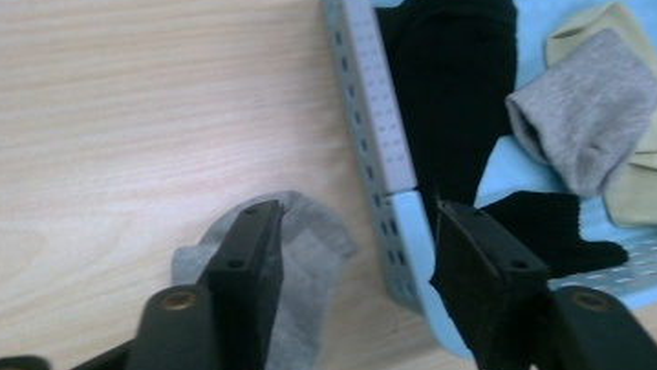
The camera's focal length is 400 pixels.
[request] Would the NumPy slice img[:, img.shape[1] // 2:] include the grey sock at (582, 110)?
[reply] yes
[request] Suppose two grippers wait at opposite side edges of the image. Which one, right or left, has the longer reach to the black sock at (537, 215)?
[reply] left
